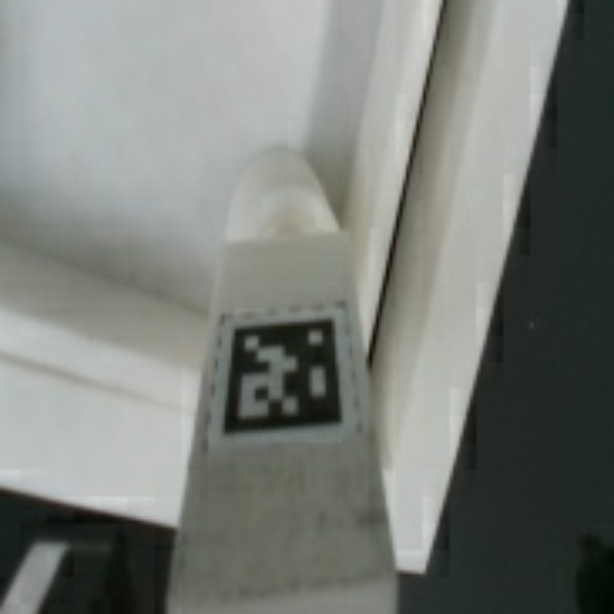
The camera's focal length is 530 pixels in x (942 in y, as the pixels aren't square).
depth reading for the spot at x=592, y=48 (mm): 176
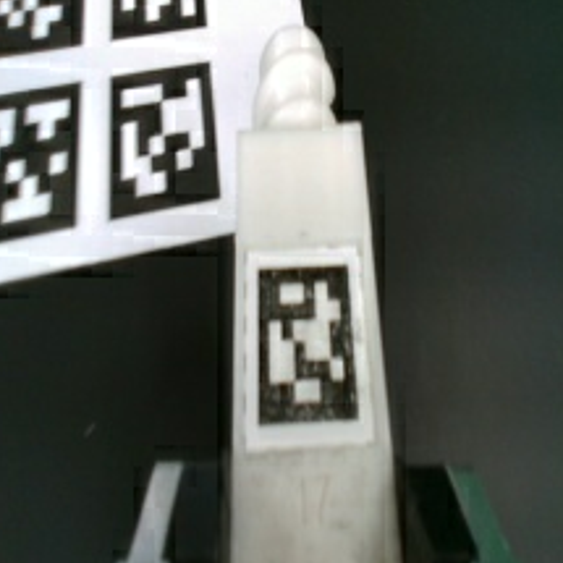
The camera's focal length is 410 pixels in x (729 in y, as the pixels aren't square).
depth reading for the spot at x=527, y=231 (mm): 182
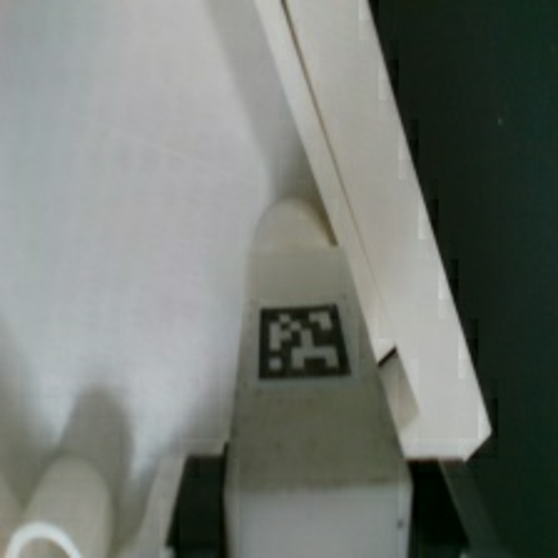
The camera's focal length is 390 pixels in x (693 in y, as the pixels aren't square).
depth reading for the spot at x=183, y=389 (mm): 169
